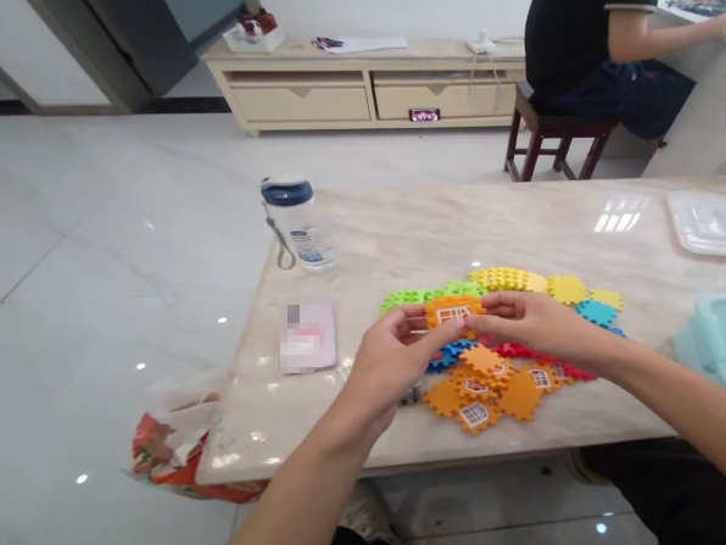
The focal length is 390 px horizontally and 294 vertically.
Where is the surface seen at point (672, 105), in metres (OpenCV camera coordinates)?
(0.917, -0.673, 0.975)

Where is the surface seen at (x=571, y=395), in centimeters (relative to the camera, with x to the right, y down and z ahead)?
(26.9, 21.3, 45.2)

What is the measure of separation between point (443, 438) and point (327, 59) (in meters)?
1.839

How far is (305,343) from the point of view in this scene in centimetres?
57.7

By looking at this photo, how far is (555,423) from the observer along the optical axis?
43.8 cm

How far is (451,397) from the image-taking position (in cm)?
48.1

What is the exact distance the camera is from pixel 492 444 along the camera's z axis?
1.461 feet

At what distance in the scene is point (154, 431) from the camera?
729 millimetres

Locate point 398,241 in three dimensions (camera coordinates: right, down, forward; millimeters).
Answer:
(70, -77, 733)

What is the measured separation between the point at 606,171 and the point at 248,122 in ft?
5.203

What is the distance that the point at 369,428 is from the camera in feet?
0.982

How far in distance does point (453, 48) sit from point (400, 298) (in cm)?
163.7

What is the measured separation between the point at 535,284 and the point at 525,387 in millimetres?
224

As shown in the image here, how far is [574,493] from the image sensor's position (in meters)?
1.033

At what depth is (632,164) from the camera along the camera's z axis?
1241 millimetres

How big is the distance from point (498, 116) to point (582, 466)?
1.887 meters

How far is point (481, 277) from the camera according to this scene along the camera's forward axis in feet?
2.029
